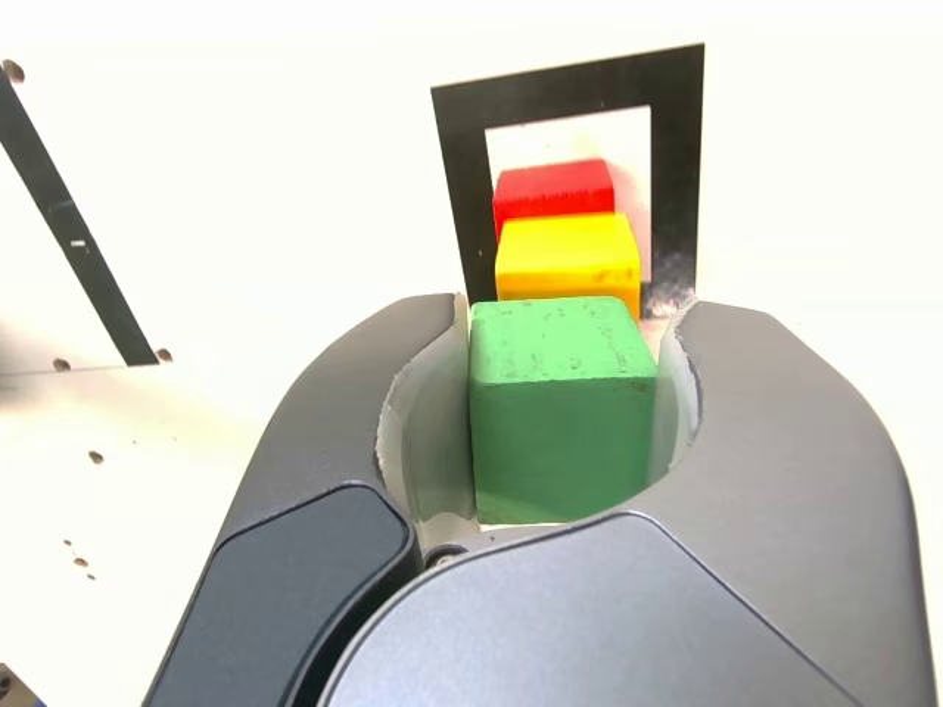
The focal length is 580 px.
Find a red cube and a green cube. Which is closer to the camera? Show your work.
Red cube: at (554, 192), depth ~ 19.5 cm
Green cube: at (560, 405), depth ~ 11.2 cm
Compare the depths: 11.2 < 19.5
Answer: green cube
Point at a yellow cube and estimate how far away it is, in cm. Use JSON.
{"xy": [569, 258], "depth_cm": 16.8}
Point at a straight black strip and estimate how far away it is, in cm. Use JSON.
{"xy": [59, 221], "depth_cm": 26.4}
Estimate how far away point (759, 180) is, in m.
0.218
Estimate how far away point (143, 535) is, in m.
0.382
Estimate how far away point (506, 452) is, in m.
0.116
